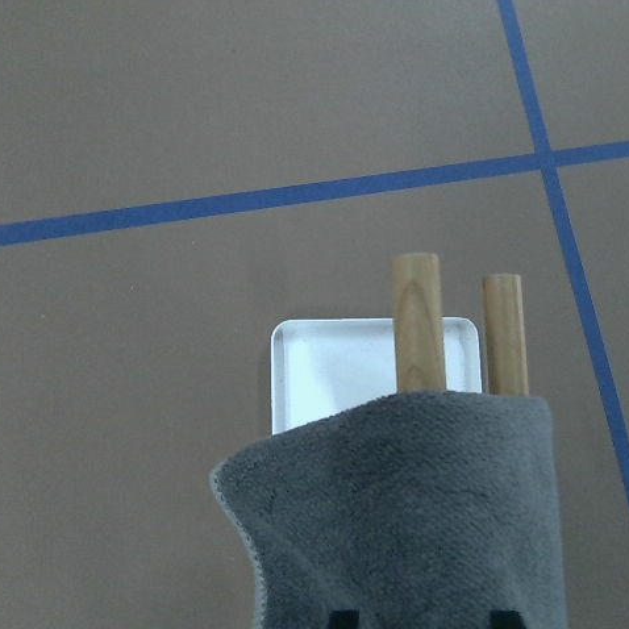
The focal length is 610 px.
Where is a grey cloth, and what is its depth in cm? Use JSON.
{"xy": [403, 509], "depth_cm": 16.0}
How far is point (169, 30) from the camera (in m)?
0.315
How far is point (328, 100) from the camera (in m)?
0.330
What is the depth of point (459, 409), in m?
0.169
